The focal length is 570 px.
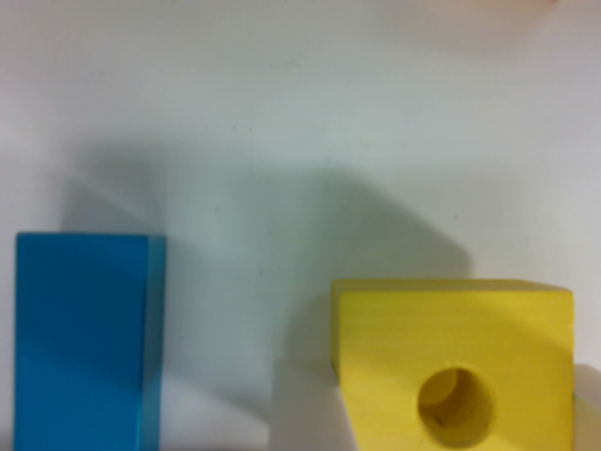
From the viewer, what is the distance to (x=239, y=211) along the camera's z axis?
0.508ft

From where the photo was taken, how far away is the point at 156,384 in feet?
0.471

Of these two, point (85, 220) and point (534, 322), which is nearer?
point (534, 322)

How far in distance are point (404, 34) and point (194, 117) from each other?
0.061 m

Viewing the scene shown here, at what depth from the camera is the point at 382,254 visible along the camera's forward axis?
15.6cm

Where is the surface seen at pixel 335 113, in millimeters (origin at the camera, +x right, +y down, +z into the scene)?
(9, -30, 155)

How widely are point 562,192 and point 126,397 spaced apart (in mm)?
122

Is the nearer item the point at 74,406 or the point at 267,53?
the point at 74,406

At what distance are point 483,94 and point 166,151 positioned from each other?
8.7cm

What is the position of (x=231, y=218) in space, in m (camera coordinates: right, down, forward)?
(-0.019, -0.001, 0.155)

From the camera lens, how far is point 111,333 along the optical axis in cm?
12.6

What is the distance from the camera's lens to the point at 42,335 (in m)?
0.126

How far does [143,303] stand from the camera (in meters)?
0.127

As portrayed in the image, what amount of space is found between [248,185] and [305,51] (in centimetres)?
3.9

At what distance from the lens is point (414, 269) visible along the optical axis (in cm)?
15.7

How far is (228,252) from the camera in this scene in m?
0.155

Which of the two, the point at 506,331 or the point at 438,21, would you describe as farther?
the point at 438,21

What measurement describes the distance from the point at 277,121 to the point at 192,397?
0.077m

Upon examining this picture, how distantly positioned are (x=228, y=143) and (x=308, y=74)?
0.094ft

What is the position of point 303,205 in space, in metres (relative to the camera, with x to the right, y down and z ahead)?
(0.000, -0.005, 0.155)

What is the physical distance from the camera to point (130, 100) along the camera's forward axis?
15.3 centimetres
